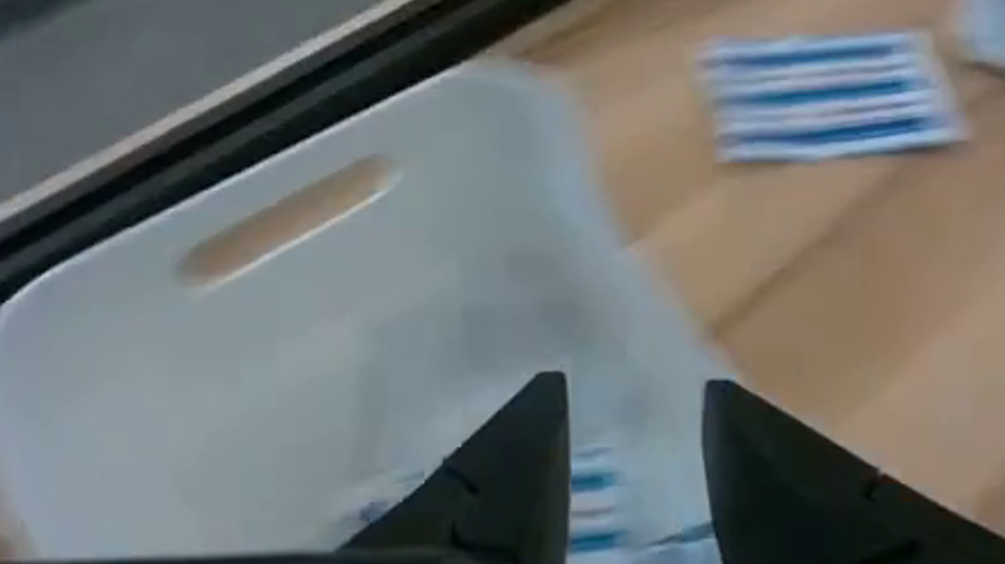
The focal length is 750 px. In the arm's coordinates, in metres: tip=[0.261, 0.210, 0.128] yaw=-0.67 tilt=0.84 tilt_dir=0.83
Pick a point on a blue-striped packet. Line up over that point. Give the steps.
Blue-striped packet: pixel (595, 546)
Spot straight below the gripper: (585, 535)
Offset right in the image: about 0.002 m
Offset up in the image: about -0.003 m
Image right, in the arm's axes = (cos(yaw), sin(yaw)) = (cos(-0.67), sin(-0.67)) = (0.784, -0.621)
Image up, in the arm's axes = (-sin(yaw), cos(yaw)) = (0.621, 0.784)
Move = offset right * image right + offset up * image up = 0.002 * (0.784, -0.621) + (-0.003) * (0.621, 0.784) = (0.000, -0.004) m
New position = tip + move = (0.261, 0.210) + (0.000, -0.004) = (0.261, 0.206) m
Length of the move = sqrt(0.000^2 + (-0.004)^2) = 0.004 m
Lined up to begin with (within 0.02 m)? 0.004 < 0.02, so yes
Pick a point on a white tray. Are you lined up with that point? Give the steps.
White tray: pixel (274, 356)
Spot straight below the gripper: (585, 535)
Offset right in the image: about -0.092 m
Offset up in the image: about 0.048 m
Image right, in the arm's axes = (cos(yaw), sin(yaw)) = (cos(-0.67), sin(-0.67)) = (0.784, -0.621)
Image up, in the arm's axes = (-sin(yaw), cos(yaw)) = (0.621, 0.784)
Move = offset right * image right + offset up * image up = -0.092 * (0.784, -0.621) + 0.048 * (0.621, 0.784) = (-0.042, 0.095) m
New position = tip + move = (0.261, 0.210) + (-0.042, 0.095) = (0.219, 0.305) m
Length of the move = sqrt((-0.042)^2 + 0.095^2) = 0.104 m
Lined up (within 0.02 m)? 0.104 >= 0.02, so no
